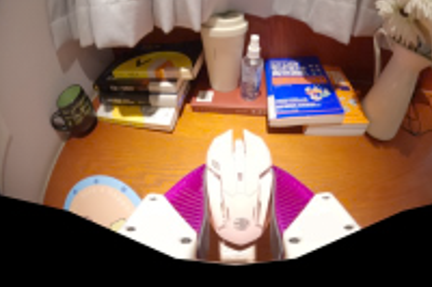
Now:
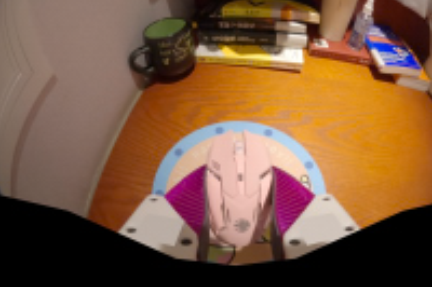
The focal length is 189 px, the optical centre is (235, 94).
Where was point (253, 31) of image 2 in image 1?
[134, 93]
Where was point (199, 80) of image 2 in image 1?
[95, 138]
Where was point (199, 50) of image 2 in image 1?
[99, 111]
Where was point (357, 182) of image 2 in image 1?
hidden
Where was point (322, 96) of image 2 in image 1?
[184, 158]
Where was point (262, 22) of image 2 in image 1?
[139, 84]
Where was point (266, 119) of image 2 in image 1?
[126, 178]
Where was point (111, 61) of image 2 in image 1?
[38, 123]
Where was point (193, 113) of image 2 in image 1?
[86, 165]
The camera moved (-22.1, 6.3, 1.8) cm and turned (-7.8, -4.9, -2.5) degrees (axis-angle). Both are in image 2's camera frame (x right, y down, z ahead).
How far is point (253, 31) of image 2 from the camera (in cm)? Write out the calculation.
Same point in image 1: (134, 93)
Lens distortion: too large to triangulate
Depth by eye ~ 35.8 cm
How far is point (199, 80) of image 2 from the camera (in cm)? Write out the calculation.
Same point in image 1: (95, 138)
Lens distortion: too large to triangulate
Depth by eye ~ 34.5 cm
